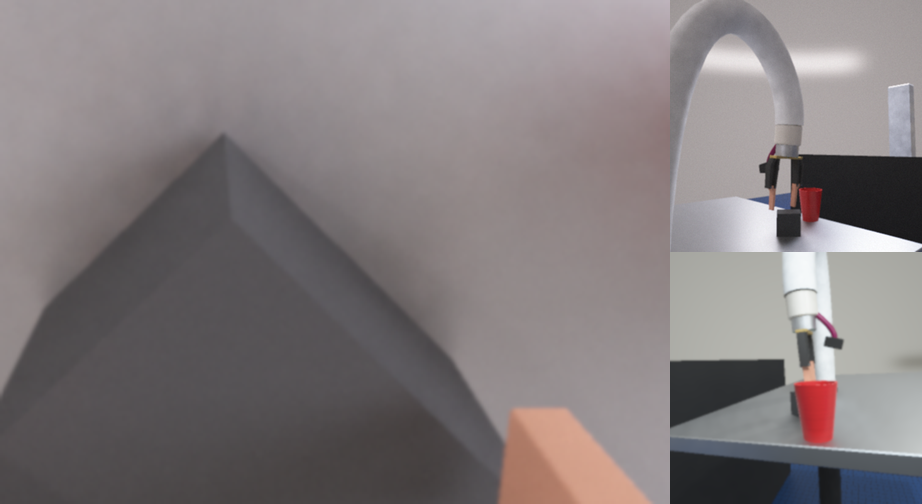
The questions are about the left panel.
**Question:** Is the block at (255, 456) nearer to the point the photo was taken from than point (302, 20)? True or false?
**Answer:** true

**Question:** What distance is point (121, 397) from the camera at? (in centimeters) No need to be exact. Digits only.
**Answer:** 10

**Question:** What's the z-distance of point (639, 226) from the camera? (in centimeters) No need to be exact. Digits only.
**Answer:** 16

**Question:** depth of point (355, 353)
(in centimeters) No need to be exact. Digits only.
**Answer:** 10

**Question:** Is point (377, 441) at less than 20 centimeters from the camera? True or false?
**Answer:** true

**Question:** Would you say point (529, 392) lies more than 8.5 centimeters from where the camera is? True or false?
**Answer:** true

